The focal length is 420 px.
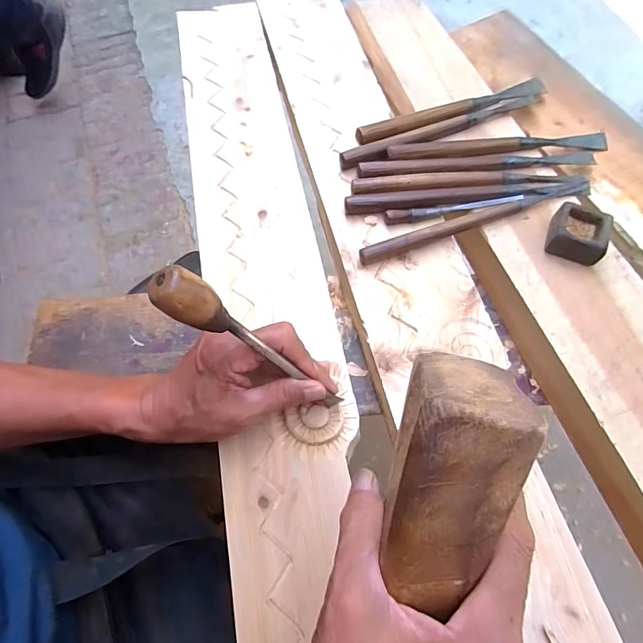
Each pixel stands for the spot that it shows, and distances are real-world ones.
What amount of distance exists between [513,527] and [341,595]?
77mm

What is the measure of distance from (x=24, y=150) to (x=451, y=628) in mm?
1723

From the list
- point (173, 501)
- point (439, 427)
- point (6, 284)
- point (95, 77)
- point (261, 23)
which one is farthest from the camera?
point (95, 77)

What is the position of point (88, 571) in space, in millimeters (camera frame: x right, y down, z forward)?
(-187, 201, 338)

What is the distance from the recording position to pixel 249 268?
16.60 inches

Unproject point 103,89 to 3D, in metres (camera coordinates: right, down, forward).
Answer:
(-0.745, -0.790, 1.432)

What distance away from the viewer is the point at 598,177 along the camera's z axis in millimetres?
465

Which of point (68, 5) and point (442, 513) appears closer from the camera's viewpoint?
point (442, 513)

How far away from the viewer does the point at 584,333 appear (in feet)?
1.240

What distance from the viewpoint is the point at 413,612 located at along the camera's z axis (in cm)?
17.6

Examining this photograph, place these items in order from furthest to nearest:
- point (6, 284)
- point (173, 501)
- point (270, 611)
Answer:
point (6, 284) → point (173, 501) → point (270, 611)

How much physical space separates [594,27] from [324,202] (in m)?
1.579

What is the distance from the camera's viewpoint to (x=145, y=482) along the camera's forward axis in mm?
441

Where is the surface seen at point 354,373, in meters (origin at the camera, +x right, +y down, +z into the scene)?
(0.033, 0.053, 0.429)

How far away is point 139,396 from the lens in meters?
0.324

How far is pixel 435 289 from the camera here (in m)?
0.414

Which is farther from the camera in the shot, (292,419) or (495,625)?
(292,419)

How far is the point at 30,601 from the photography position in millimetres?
293

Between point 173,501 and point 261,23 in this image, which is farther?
point 261,23

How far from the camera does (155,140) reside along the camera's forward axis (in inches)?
52.34

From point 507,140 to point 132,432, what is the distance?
0.477 metres

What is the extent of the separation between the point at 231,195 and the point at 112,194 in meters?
0.952

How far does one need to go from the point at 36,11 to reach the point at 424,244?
1.409 metres
